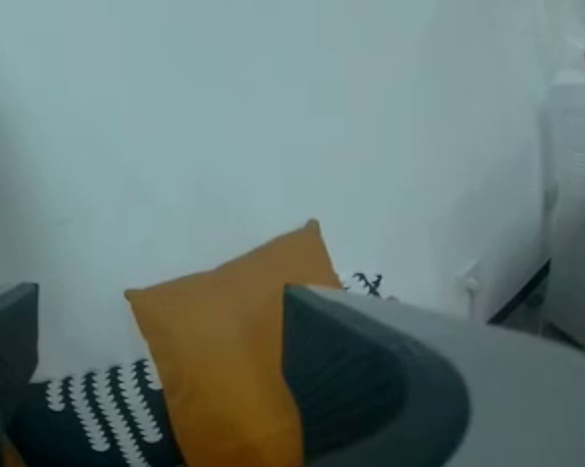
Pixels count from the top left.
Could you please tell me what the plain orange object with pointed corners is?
A pillow.
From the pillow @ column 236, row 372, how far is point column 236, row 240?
233 millimetres
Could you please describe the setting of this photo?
It is indoors, in front of a plain, pale wall.
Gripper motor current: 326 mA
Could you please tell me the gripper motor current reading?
326 mA.
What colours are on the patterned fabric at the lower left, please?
The patterned fabric is black, or very dark, with white markings.
